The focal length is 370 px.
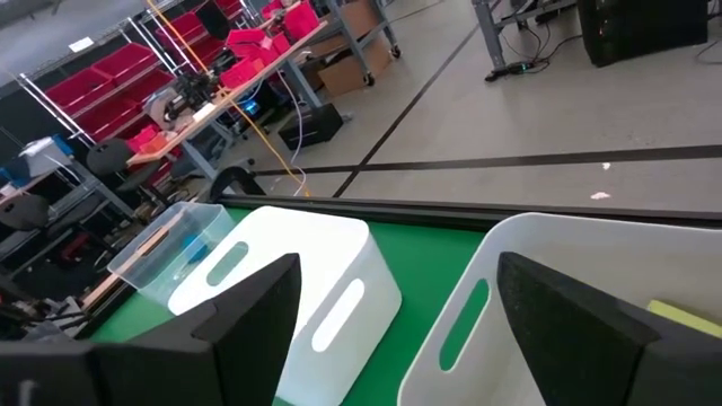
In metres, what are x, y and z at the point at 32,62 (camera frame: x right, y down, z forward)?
(-3.030, -1.301, 3.314)

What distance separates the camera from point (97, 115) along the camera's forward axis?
3549mm

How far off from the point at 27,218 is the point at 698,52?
437.1 centimetres

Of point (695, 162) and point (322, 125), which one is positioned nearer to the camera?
point (695, 162)

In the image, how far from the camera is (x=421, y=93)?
9.180 ft

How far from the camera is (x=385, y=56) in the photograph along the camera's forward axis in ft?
11.881

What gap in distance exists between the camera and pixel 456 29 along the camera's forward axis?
3.475m

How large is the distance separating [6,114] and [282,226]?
4289 mm

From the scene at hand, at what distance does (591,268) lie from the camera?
0.669ft

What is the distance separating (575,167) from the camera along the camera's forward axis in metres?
1.480

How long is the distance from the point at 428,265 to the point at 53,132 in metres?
4.342

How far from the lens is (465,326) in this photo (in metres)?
0.269

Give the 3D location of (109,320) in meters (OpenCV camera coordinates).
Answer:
(-0.402, 0.185, 0.575)

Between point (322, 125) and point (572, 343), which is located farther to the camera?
point (322, 125)

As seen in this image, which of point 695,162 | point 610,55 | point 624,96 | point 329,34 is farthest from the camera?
point 329,34

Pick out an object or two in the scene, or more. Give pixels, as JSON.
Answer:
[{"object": "yellow-green block", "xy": [688, 319]}]

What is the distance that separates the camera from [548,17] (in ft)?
8.694

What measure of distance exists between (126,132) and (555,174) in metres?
3.894
